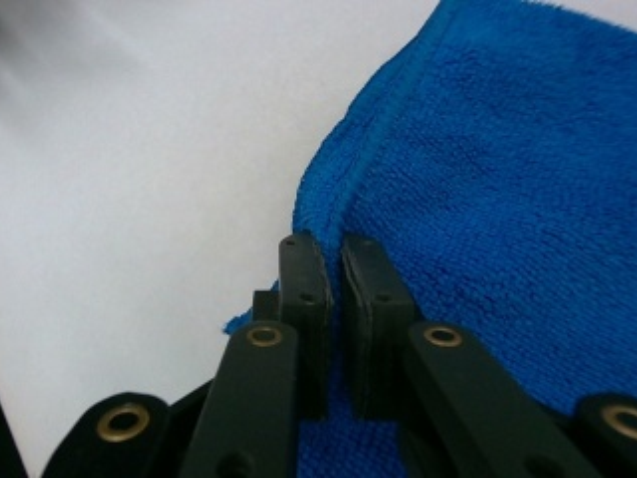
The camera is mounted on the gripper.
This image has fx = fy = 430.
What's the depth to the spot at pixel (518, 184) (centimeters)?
The spot at pixel (518, 184) sits 12.7 cm from the camera.
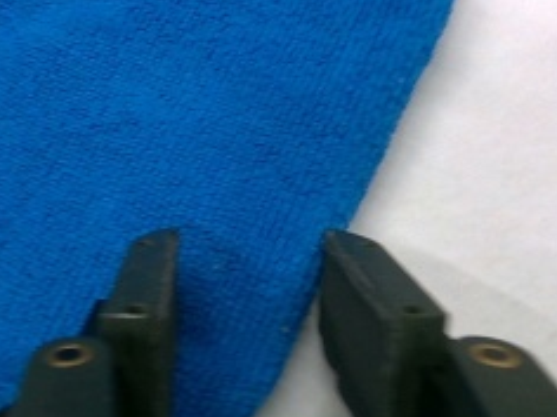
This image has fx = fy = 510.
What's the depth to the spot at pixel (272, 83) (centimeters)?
The spot at pixel (272, 83) sits 11.6 cm from the camera.
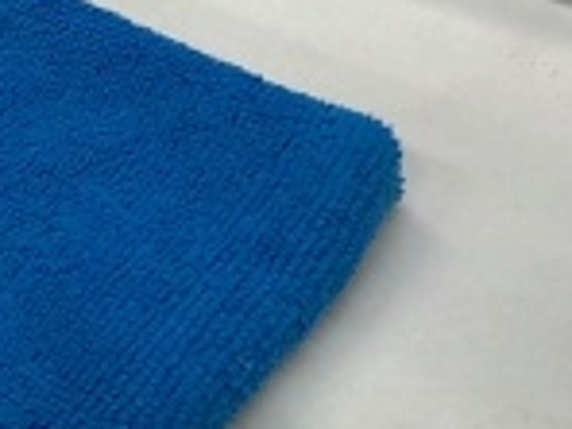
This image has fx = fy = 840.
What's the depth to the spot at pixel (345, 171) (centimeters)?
The spot at pixel (345, 171) sits 15.6 cm from the camera.
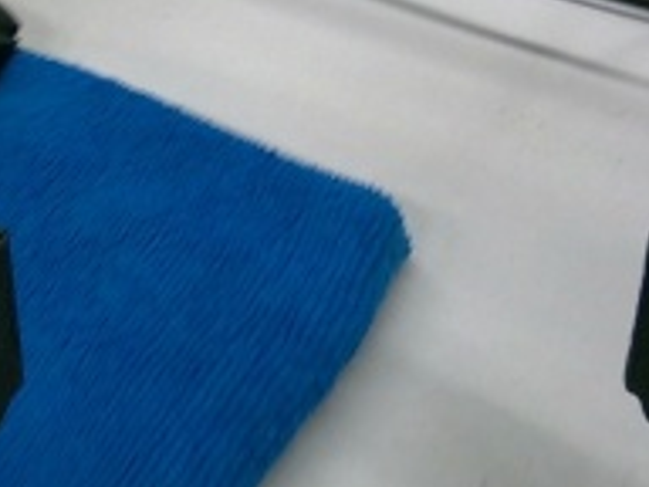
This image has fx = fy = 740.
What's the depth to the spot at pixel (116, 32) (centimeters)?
The spot at pixel (116, 32) sits 21.4 cm from the camera.
